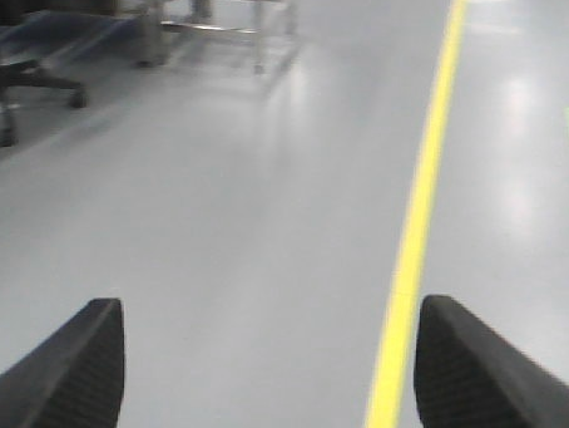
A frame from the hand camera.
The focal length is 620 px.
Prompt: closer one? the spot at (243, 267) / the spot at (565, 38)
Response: the spot at (243, 267)

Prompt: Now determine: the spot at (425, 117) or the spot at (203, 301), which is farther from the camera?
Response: the spot at (425, 117)

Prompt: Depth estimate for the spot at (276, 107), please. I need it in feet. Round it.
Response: 8 feet

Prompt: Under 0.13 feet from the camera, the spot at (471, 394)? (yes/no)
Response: no

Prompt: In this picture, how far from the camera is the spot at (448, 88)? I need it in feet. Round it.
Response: 9 feet

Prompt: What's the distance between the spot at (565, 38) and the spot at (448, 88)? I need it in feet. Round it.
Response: 3 feet

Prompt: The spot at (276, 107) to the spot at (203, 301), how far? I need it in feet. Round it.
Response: 4 feet

